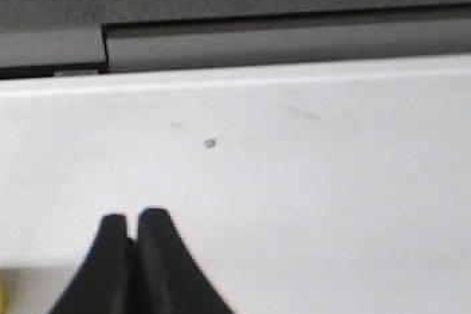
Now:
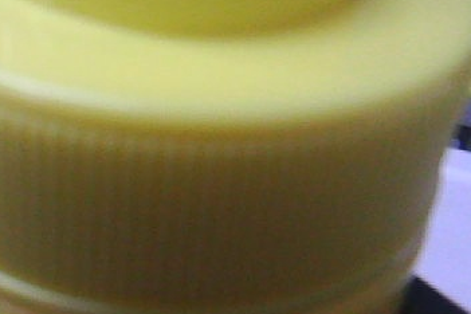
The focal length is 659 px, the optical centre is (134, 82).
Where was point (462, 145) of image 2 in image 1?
[100, 71]
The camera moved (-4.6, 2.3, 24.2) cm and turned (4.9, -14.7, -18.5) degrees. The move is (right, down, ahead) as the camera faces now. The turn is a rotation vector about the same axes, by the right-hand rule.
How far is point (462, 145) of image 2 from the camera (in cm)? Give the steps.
Match in image 1: (100, 71)
Lens distortion: small
Corrected for the turn = (100, 71) rotated by (-4.9, 14.7, 18.5) degrees = (264, 144)
Parallax in x = 264 - 462 = -198 px
Pixels from centre = 264 - 134 = 130 px
Depth = (focal length * move right - pixels from centre * move ahead) / parallax = (659 * (-4.6) - 130 * 24.2) / (-198) = (-3031.4 - 3146) / (-198) = -6177.4 / (-198) = 31.2 cm
